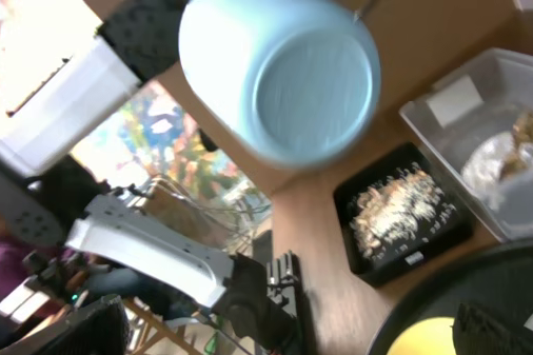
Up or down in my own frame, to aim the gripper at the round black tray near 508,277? down
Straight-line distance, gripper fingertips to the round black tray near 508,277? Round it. roughly 40cm
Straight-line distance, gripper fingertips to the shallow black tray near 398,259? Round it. roughly 42cm
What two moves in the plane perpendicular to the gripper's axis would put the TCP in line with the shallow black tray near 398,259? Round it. right: 15cm, down: 22cm
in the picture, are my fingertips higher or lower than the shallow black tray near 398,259 lower
